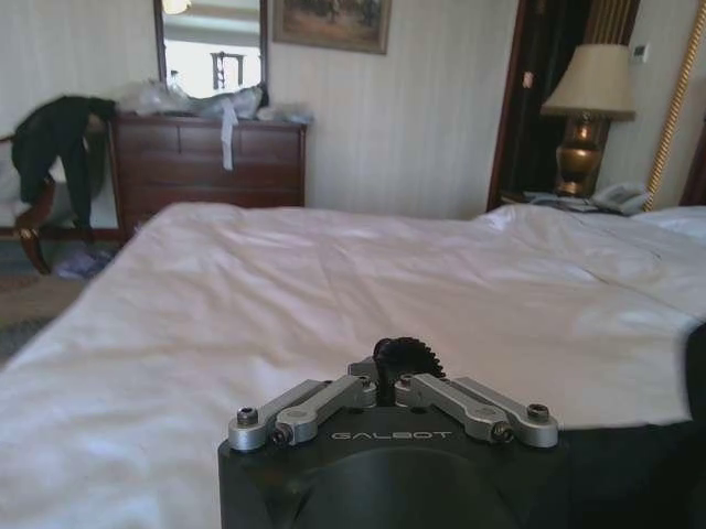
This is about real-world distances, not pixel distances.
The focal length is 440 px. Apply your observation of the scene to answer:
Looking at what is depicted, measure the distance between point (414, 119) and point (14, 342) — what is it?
2.779 m

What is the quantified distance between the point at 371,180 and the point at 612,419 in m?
3.017

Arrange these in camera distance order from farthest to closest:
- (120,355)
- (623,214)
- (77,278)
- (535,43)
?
(535,43) → (77,278) → (623,214) → (120,355)

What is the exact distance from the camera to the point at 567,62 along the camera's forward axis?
308.5cm

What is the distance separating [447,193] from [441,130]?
1.615 ft

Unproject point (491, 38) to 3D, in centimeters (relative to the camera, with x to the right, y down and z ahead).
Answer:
(100.1, -172.1, 319.2)

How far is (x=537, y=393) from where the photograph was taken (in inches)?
20.31

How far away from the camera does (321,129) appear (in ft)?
10.416

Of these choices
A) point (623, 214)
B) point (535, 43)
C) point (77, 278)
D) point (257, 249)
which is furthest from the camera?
point (535, 43)

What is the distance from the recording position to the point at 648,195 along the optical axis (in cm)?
195.4

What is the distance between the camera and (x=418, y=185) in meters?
3.451

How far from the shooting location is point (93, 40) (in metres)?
2.717

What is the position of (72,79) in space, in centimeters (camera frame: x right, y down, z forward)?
(-182.0, -122.6, 276.4)

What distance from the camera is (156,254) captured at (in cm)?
92.7

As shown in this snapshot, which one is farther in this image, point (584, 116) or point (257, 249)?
point (584, 116)

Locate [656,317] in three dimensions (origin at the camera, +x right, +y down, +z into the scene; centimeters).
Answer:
(51.4, 8.1, 73.8)

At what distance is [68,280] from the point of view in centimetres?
233.5

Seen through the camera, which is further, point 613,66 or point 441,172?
point 441,172

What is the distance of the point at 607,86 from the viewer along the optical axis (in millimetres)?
2006

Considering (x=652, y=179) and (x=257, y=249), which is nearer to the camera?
(x=257, y=249)

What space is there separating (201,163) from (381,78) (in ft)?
4.705

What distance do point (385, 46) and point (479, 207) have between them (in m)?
1.444

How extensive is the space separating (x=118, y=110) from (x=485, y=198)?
270.2 centimetres
